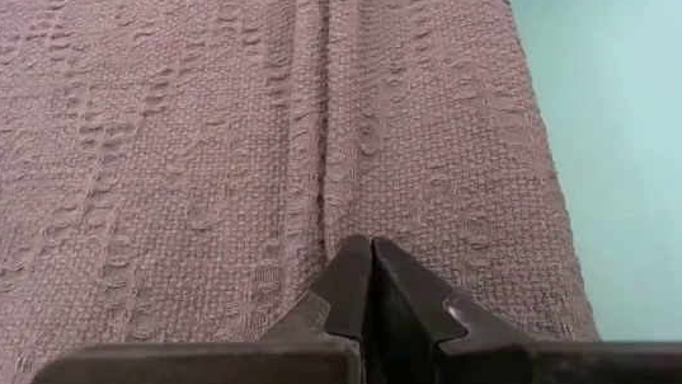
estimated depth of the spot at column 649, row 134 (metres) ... 0.139
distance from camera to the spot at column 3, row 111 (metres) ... 0.150
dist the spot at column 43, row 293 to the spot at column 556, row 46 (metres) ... 0.193
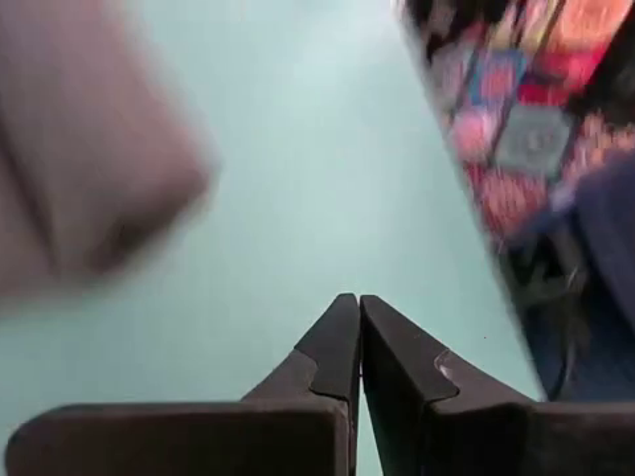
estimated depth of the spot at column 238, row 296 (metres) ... 0.170
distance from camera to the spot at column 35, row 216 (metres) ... 0.129
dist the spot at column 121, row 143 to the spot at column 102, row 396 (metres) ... 0.087
